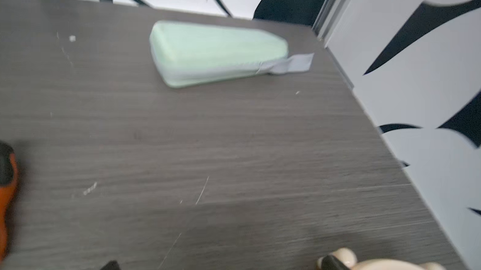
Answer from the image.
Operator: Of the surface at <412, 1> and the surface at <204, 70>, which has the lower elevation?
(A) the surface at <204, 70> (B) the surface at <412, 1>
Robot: (A) the surface at <204, 70>
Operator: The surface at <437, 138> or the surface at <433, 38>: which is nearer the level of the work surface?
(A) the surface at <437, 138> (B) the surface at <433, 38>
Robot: (A) the surface at <437, 138>
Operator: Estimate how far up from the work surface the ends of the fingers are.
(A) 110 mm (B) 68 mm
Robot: (B) 68 mm
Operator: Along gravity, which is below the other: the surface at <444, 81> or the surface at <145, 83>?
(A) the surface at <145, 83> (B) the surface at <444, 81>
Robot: (A) the surface at <145, 83>
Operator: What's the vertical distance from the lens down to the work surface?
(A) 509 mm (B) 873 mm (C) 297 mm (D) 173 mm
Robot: (D) 173 mm
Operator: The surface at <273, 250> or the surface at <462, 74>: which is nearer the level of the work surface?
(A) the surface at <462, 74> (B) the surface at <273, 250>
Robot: (B) the surface at <273, 250>
